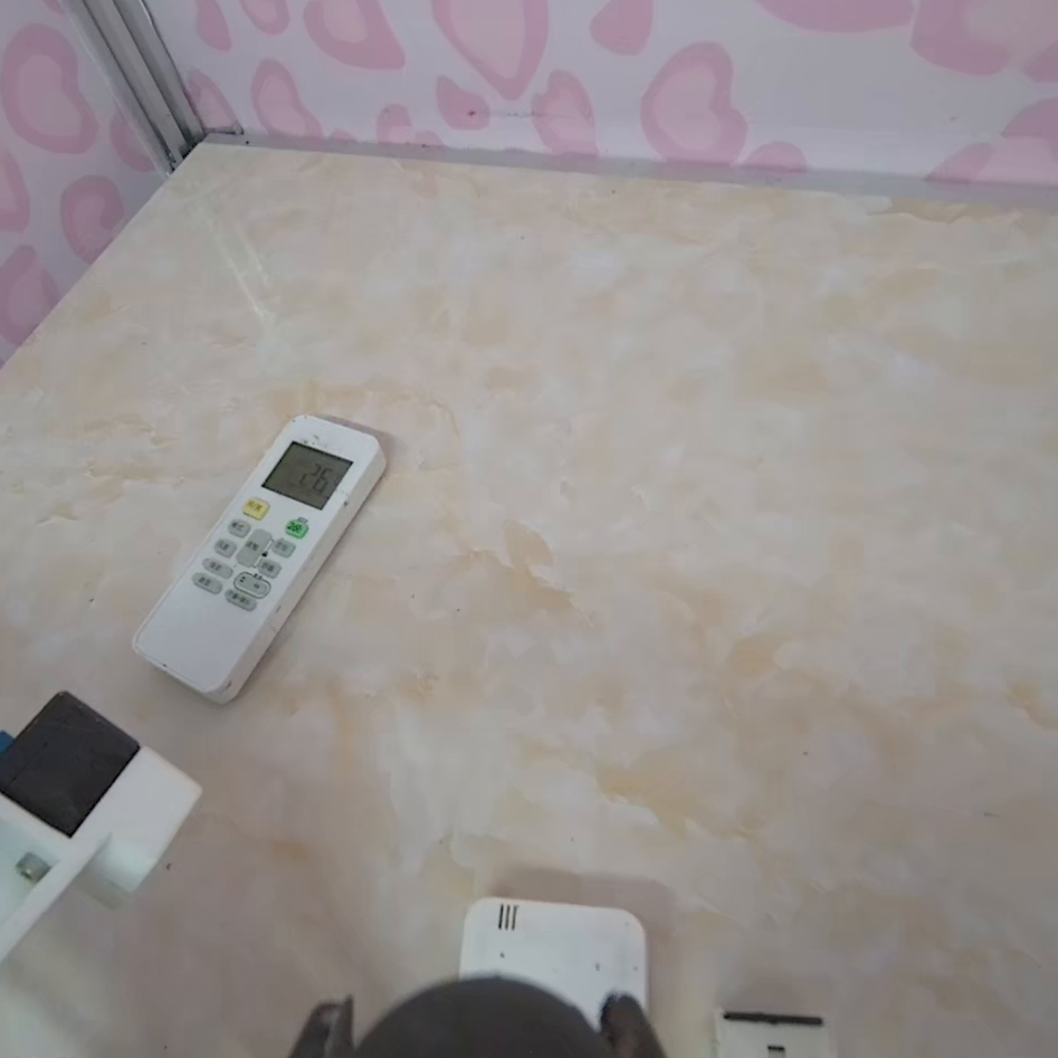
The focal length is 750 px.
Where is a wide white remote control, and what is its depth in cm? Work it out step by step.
Pixel: (206, 634)
Edge pixels: (177, 678), (343, 426)
Size in the image = sqrt((343 - 177)**2 + (678 - 426)**2) = 302 px
True size ~ 13.0 cm
Distance from the camera = focal length * true size / size in the image = 750 * 13.0 / 302 = 32.3 cm
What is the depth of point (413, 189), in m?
0.455
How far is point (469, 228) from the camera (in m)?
0.423
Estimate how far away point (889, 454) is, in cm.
29.3
